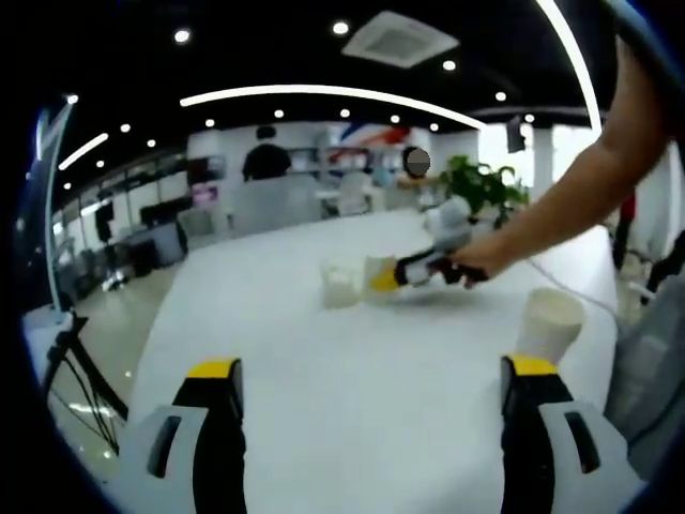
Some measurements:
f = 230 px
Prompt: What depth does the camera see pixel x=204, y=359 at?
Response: It's about 253 millimetres away.

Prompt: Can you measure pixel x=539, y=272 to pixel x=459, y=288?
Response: Close to 259 millimetres.

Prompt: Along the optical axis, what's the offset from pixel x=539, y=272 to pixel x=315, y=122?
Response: It's 4170 millimetres deeper.

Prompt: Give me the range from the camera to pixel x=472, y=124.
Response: Roughly 4682 millimetres from the viewpoint.

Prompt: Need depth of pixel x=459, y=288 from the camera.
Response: It's roughly 425 millimetres from the lens.

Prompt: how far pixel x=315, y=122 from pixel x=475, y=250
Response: That's roughly 5623 millimetres.

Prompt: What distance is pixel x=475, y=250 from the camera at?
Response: I'd say 324 millimetres.

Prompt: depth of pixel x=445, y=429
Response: I'd estimate 166 millimetres.

